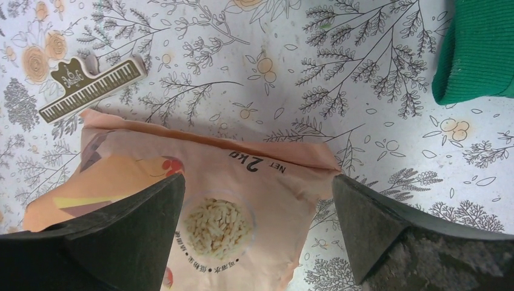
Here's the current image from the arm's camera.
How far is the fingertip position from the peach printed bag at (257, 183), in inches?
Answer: 0.1 inches
